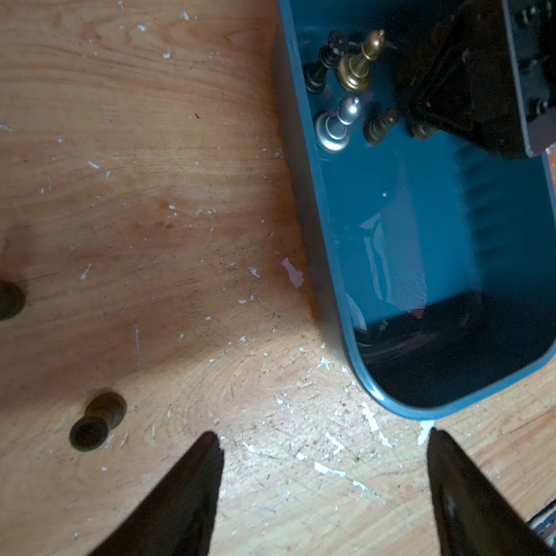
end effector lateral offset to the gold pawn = Right by 2.3cm.
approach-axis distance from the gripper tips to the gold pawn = 18.5cm.
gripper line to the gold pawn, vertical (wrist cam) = Up by 10.2cm.
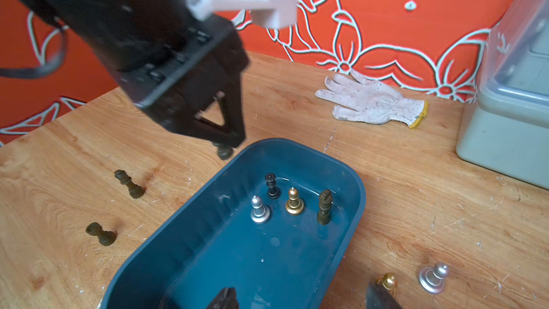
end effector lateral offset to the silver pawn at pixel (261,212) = Left by 5.5cm.
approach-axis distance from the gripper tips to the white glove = 37.9cm.
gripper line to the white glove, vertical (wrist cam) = Up by 0.6cm.
